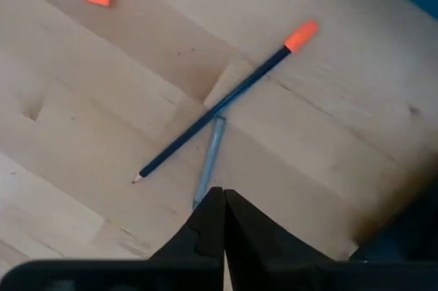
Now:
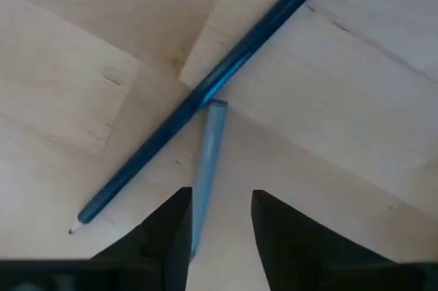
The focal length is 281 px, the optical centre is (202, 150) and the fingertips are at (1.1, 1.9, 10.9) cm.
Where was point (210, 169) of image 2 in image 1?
[214, 153]
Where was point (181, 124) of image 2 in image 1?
[202, 126]
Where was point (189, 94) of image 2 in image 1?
[207, 112]
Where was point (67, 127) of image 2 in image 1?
[143, 124]
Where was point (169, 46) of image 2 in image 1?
[199, 88]
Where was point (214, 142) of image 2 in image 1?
[218, 138]
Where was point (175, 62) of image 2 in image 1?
[201, 96]
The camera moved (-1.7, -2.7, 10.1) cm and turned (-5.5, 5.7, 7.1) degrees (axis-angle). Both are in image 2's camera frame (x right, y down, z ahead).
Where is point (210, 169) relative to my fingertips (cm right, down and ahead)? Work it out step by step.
In image 1: (214, 153)
Lens distortion: small
With the camera's turn undone = (214, 153) rotated by (5.5, -5.7, -7.1) degrees = (185, 126)
Parallax in y = 126 - 169 = -43 px
Pixels from centre = 126 - 150 = -24 px
Depth = (focal length * move down - pixels from centre * move ahead) / parallax = (281 * (-2.7) - (-24) * 10.1) / (-43) = (-758.7 - (-242.4)) / (-43) = -516.3 / (-43) = 12.0 cm
Right of the camera = (x - centre x) * depth / focal length = (210 - 202) * 12.0 / 281 = 0.3 cm
Down from the camera = (y - centre y) * depth / focal length = (169 - 150) * 12.0 / 281 = 0.8 cm
From the fingertips = (right, down, depth) - fingertips = (0.3, 0.8, 12.0) - (1.1, 1.9, 10.9) = (-0.8, -1.1, 1.1) cm
Would the fingertips close on that exact spot? maybe
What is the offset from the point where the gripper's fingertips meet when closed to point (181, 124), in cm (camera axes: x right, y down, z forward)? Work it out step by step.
In image 1: (202, 126)
Lens distortion: small
With the camera's turn undone = (202, 126) rotated by (5.5, -5.7, -7.1) degrees = (169, 100)
Parallax in y = 100 - 124 = -24 px
Pixels from centre = 100 - 150 = -50 px
Depth = (focal length * move down - pixels from centre * move ahead) / parallax = (281 * (-2.7) - (-50) * 10.1) / (-24) = (-758.7 - (-505)) / (-24) = -253.7 / (-24) = 10.6 cm
Right of the camera = (x - centre x) * depth / focal length = (181 - 202) * 10.6 / 281 = -0.8 cm
Down from the camera = (y - centre y) * depth / focal length = (124 - 150) * 10.6 / 281 = -1.0 cm
From the fingertips = (right, down, depth) - fingertips = (-0.8, -1.0, 10.6) - (1.1, 1.9, 10.9) = (-1.9, -2.9, -0.3) cm
Would the fingertips close on that exact spot? no
